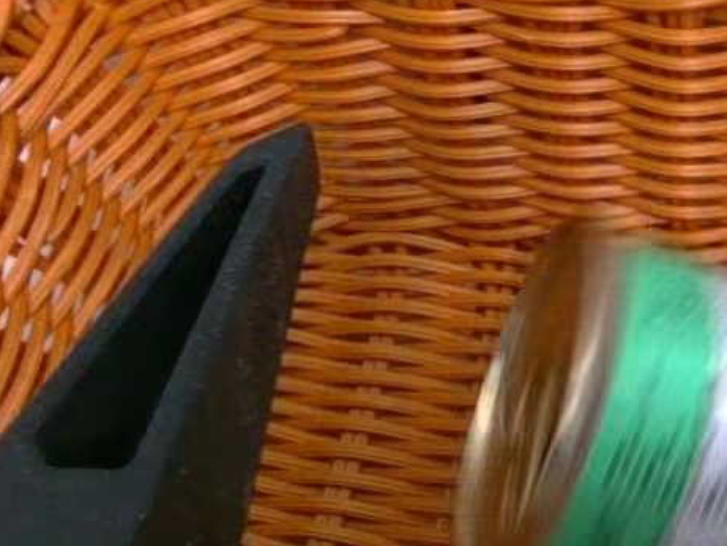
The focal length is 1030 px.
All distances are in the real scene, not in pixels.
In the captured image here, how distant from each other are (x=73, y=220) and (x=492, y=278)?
93mm

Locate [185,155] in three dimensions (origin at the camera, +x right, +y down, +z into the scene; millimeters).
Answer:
(-37, -26, 233)

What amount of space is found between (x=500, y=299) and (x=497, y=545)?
0.066m

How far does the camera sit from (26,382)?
0.198 metres

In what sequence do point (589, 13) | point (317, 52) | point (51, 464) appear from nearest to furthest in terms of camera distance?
point (51, 464), point (589, 13), point (317, 52)

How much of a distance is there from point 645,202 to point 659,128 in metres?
0.022

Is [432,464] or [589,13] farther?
[432,464]

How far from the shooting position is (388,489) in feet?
0.736

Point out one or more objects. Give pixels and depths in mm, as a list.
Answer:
- small tin can [631, 428]: 171 mm

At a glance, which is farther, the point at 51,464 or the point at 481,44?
the point at 481,44

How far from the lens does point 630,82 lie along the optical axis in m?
0.208

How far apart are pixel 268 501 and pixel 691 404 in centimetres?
9.7

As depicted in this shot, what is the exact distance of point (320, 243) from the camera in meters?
0.258

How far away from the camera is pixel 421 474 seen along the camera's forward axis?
224 mm

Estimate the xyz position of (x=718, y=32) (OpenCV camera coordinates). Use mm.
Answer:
(71, -48, 193)

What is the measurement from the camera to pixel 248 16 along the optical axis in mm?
221

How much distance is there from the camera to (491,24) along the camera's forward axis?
0.208m

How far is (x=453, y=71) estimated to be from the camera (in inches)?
8.60
